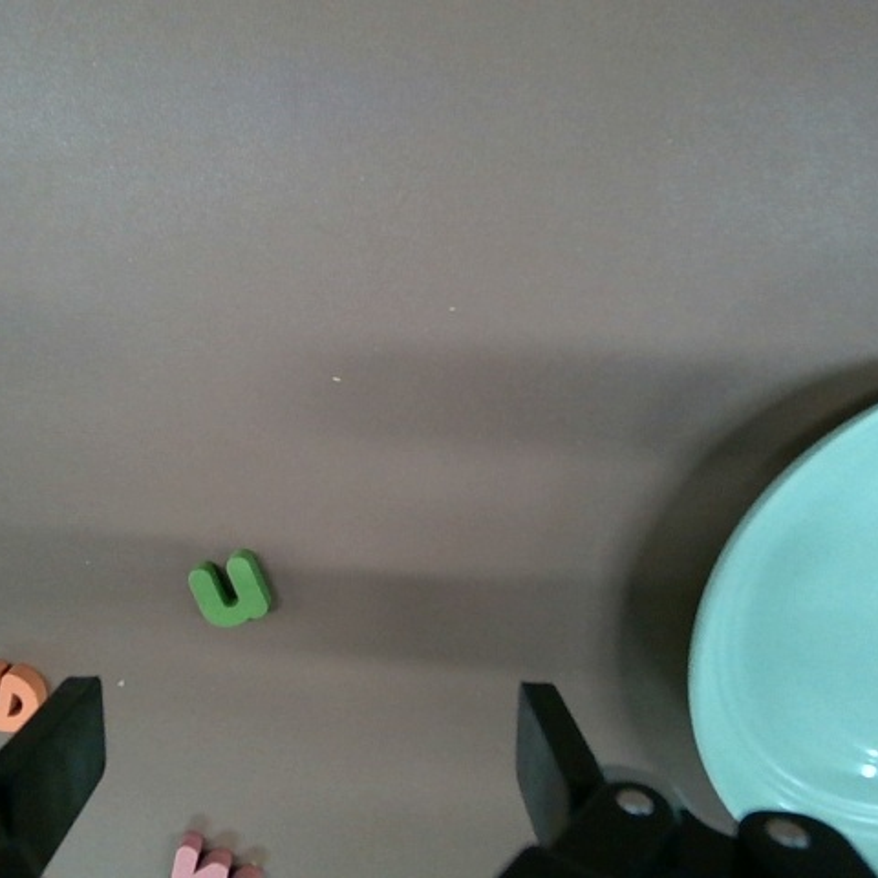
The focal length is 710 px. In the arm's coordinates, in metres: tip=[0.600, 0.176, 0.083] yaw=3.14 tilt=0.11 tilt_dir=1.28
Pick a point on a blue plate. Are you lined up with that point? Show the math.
Blue plate: at (816, 675)
Where the gripper would land: (337, 556)
Error right in the picture: about 0.171 m
Error up in the picture: about -0.046 m
Picture right, in the arm's axes = (cos(yaw), sin(yaw)) = (cos(3.14), sin(3.14)) = (-1.000, 0.002)
Picture up, in the arm's axes = (-sin(yaw), cos(yaw)) = (-0.002, -1.000)
Move = error right * picture right + error up * picture up = 0.171 * (-1.000, 0.002) + (-0.046) * (-0.002, -1.000) = (-0.171, 0.046) m
New position = tip + move = (0.600, 0.176) + (-0.171, 0.046) = (0.429, 0.222) m
Distance to move = sqrt((-0.171)^2 + 0.046^2) = 0.177 m
Lined up (within 0.02 m)? 0.177 >= 0.02, so no
